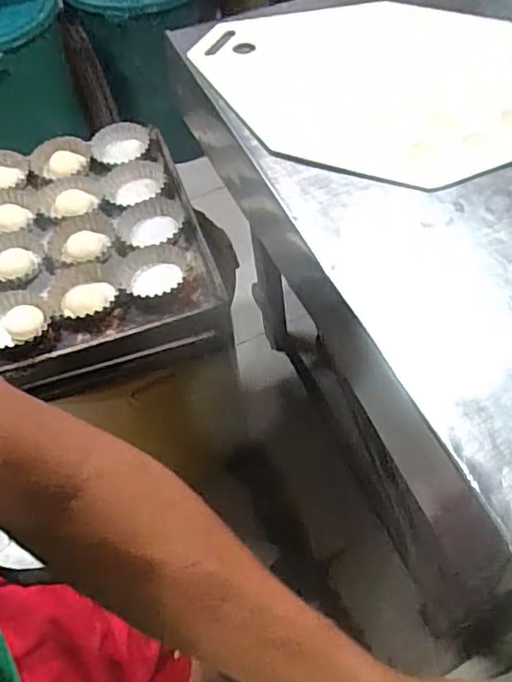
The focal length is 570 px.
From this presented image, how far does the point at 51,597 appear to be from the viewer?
493mm

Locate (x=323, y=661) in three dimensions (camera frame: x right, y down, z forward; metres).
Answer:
(0.039, 0.181, 0.322)

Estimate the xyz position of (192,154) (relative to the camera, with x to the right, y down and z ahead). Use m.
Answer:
(-0.201, -0.596, 1.850)

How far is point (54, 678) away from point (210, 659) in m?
0.21

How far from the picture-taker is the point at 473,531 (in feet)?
3.04

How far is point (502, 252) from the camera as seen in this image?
0.56 metres

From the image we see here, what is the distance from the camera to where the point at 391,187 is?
63.1cm

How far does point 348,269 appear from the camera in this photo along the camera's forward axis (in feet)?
1.91

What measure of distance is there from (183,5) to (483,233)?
51.51 inches

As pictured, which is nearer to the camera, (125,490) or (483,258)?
(125,490)

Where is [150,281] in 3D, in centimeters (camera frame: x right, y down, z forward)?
(-14.8, -8.5, 82.4)

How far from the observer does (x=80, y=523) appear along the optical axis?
30.5cm

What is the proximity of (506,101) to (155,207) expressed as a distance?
530 millimetres

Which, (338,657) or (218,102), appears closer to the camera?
(338,657)

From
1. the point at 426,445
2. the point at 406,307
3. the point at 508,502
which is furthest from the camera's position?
the point at 426,445

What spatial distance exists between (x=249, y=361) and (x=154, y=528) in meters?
1.20

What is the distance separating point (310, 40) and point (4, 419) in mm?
840

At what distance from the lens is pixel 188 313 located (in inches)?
31.54

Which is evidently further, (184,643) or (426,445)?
(426,445)

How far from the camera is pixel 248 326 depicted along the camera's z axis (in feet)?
4.75

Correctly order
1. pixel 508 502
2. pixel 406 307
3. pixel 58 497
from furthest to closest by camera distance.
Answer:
pixel 406 307 > pixel 508 502 > pixel 58 497

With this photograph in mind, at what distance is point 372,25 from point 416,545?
866 millimetres

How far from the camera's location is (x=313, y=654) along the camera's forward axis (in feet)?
1.06
